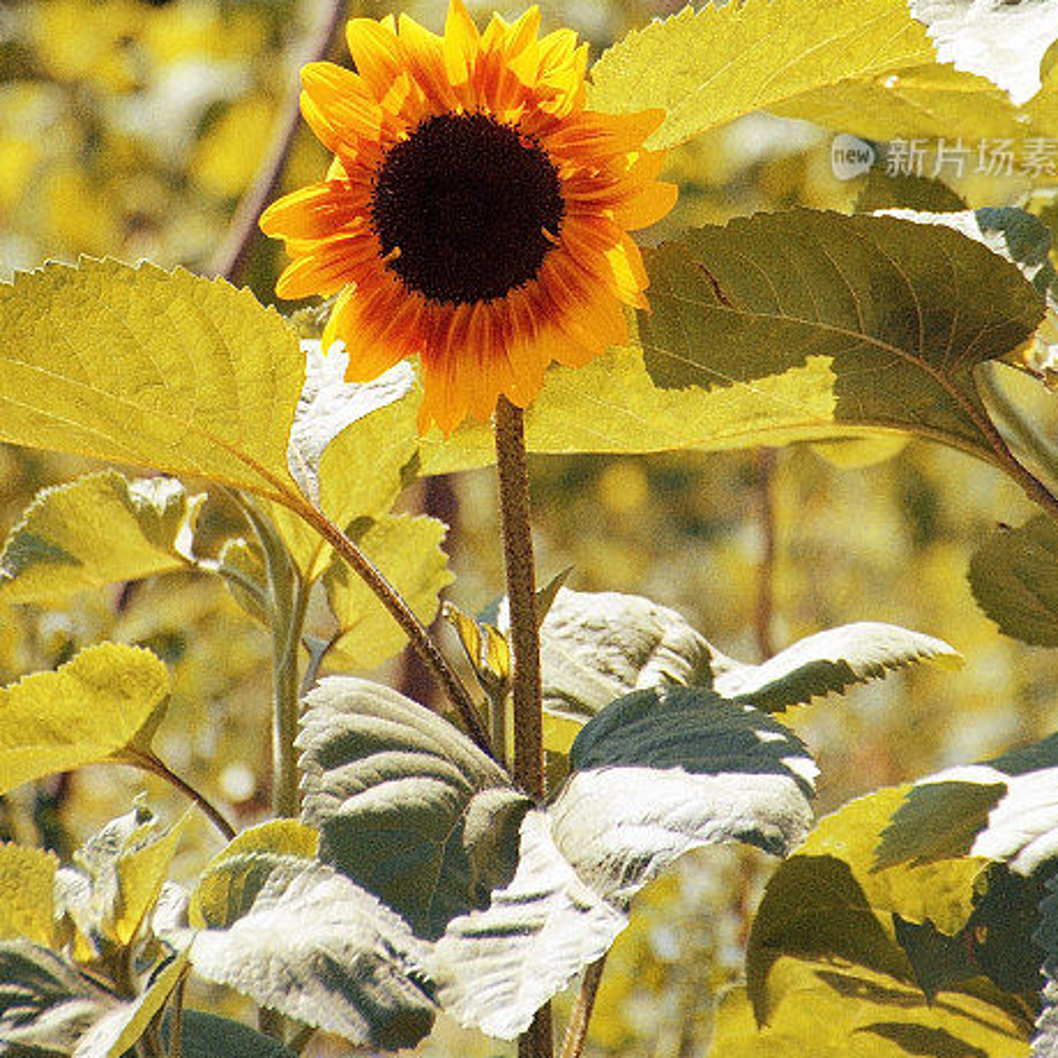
the sunflower distance from viewpoint: 33.1 inches
camera depth of the spot at pixel (434, 185): 33.0 inches
the spot at pixel (54, 303) z distance from camera: 30.7 inches
the dark brown flower center depth (from camera): 33.1 inches
measured depth of the shaded leaf at (842, 314): 33.9 inches
